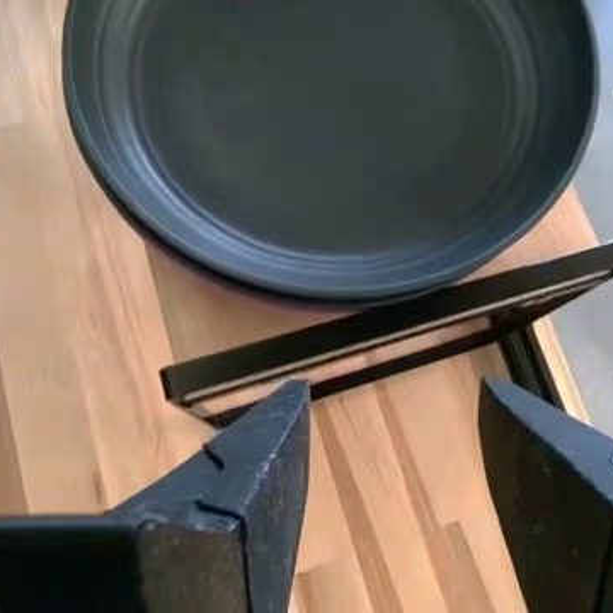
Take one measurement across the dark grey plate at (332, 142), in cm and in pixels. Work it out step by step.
Physical span ~ 17.2 cm
Edge pixels: (84, 151), (583, 151)
Apparent span = 583 - 84 = 499 px
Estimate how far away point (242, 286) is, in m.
0.18
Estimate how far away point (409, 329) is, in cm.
19.9
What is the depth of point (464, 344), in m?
0.39
